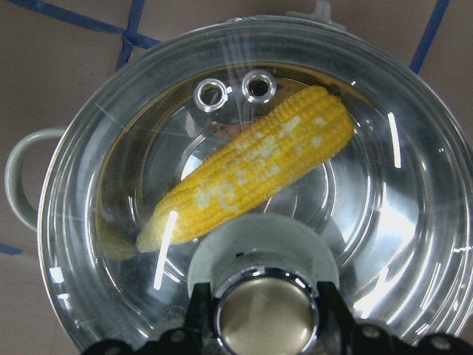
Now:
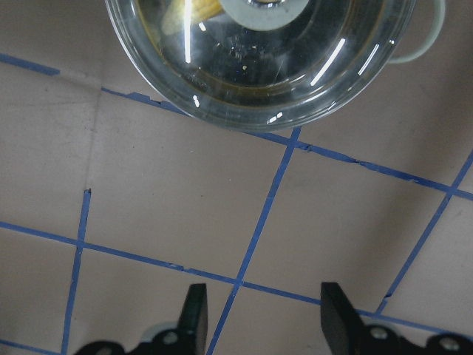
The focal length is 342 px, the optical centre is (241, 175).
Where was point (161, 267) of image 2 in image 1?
out of view
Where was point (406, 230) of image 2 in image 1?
out of view
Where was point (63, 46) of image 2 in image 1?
[27, 227]
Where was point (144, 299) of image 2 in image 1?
out of view
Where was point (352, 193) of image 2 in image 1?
out of view
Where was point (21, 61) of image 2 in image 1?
out of view
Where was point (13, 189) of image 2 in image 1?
out of view
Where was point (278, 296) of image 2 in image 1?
out of view
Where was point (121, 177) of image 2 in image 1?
out of view
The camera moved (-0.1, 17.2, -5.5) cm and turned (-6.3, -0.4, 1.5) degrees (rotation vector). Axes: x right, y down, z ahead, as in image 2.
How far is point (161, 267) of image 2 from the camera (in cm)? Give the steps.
Match in image 1: out of view, so can't triangulate
Estimated depth: about 52.2 cm
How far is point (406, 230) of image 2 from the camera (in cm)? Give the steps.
Match in image 1: out of view, so can't triangulate
Estimated depth: about 49.8 cm
